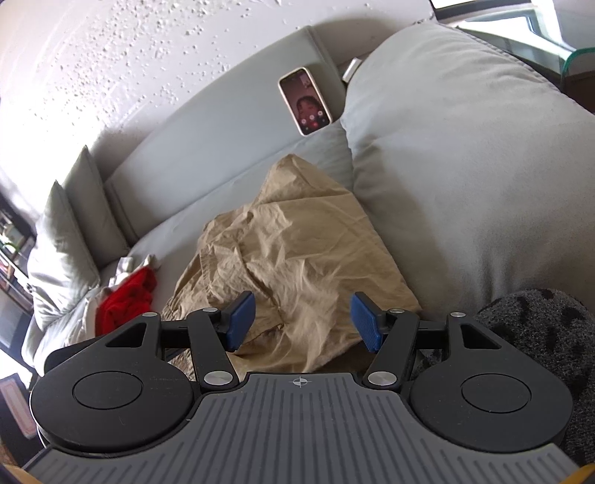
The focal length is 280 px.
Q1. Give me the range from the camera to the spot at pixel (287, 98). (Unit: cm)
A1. About 59.2 cm

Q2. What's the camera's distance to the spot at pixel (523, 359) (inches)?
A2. About 2.1 in

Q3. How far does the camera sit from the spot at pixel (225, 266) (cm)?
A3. About 26.8 cm

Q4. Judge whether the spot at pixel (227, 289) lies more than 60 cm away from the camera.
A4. No

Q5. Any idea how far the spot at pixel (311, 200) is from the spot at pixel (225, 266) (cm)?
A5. About 11.1 cm

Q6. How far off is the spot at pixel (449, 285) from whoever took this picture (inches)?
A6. About 7.5 in

